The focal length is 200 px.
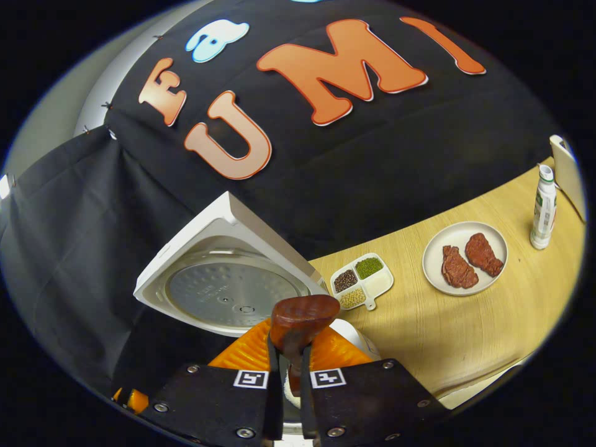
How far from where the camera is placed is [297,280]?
208 millimetres

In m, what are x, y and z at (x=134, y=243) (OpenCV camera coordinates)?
(-0.634, 0.085, 0.577)

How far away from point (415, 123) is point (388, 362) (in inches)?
22.31

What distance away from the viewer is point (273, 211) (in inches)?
30.45

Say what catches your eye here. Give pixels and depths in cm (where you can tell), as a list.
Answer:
- spoon handle [300, 316]: 8.1 cm
- plate [462, 236]
- cooker lid [232, 292]: 22.5 cm
- white bottle [544, 208]

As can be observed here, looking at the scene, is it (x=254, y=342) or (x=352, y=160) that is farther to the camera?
(x=352, y=160)

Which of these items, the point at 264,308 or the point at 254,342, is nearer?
the point at 254,342

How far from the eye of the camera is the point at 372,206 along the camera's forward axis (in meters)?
0.624

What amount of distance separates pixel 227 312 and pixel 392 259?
0.439m

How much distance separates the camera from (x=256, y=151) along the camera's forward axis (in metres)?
0.596

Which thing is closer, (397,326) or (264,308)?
(264,308)

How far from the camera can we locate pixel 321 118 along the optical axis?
1.523ft

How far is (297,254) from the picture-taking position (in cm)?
19.7

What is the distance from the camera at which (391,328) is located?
33.2cm

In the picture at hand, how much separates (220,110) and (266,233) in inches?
22.74

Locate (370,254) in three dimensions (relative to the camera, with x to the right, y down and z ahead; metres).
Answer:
(0.215, 0.103, 0.550)

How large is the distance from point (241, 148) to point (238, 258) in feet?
1.781

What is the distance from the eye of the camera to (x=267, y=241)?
6.45 inches
